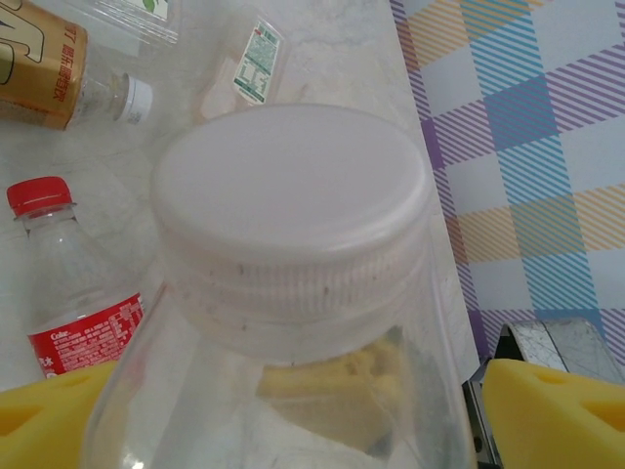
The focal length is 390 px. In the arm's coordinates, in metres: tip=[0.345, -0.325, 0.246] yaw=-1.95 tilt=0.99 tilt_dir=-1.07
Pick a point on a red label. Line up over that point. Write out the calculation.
Red label: at (94, 339)
Spot straight below the gripper: (102, 355)
Gap right in the picture ≈ -0.004 m
Gap up in the picture ≈ 0.008 m
Picture right, in the arm's axes = (cos(yaw), sin(yaw)) = (cos(-1.95), sin(-1.95)) = (-0.370, -0.929)
Picture up, in the arm's axes = (-sin(yaw), cos(yaw)) = (0.929, -0.370)
Move = gap right × picture right + gap up × picture up = -0.004 × (-0.370, -0.929) + 0.008 × (0.929, -0.370) = (0.009, 0.001) m
Target = tip + move = (0.345, -0.325) + (0.009, 0.001) = (0.354, -0.324) m
Length of the move = √(0.009² + 0.001²) = 0.009 m
Lined up before the move (within 0.02 m)? 0.009 < 0.02, so yes
